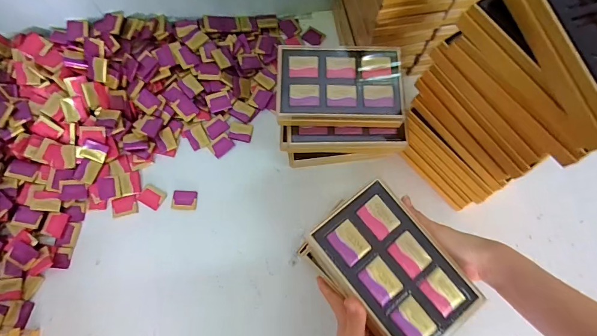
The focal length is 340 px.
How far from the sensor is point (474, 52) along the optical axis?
0.347 meters

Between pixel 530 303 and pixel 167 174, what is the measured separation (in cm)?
53.6

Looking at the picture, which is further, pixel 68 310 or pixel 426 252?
pixel 68 310

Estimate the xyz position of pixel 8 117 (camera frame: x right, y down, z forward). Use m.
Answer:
(-0.464, -0.081, 0.540)

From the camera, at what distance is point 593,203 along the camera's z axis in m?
0.575

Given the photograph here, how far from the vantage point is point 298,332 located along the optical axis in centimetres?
52.8

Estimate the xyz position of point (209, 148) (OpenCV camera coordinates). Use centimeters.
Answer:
(-15.8, -3.5, 60.3)

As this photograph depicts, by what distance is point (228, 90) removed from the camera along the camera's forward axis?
61.3cm

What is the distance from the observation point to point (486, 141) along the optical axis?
1.335 ft

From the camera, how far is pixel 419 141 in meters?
0.524

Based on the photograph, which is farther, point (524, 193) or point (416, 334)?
point (524, 193)

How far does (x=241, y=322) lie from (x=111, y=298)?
21.1 cm

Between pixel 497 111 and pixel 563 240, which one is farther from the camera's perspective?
pixel 563 240

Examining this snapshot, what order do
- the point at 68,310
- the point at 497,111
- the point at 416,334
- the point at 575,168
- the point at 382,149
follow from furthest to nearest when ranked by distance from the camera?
the point at 575,168 > the point at 68,310 > the point at 382,149 > the point at 497,111 > the point at 416,334

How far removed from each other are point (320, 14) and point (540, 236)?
0.572 meters

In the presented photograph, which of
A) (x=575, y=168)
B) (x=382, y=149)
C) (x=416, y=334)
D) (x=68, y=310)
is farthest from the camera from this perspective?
(x=575, y=168)

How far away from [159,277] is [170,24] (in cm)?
44.5

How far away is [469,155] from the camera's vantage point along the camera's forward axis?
45.1cm

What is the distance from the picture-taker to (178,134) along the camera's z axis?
605 mm

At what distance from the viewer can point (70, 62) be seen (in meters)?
0.577

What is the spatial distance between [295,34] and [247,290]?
0.483 meters

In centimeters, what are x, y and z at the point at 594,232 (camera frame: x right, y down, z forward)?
(49.4, 10.8, 56.2)

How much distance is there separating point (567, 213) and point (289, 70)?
52.9 cm
